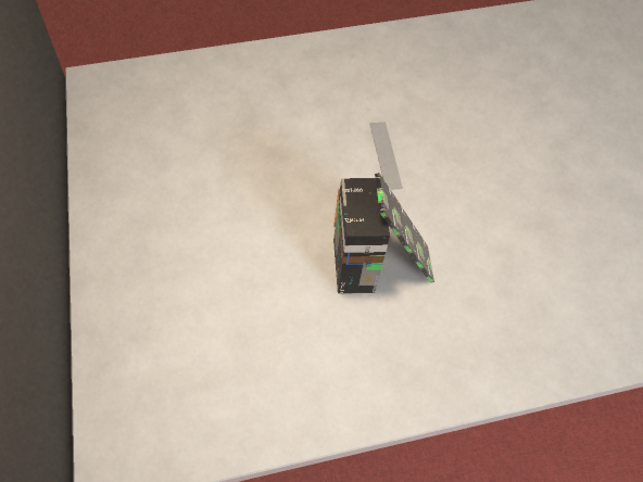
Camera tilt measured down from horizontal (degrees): 58
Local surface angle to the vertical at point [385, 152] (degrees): 90
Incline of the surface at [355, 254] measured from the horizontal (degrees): 90
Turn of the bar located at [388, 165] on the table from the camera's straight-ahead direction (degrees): 12
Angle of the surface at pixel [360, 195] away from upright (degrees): 90
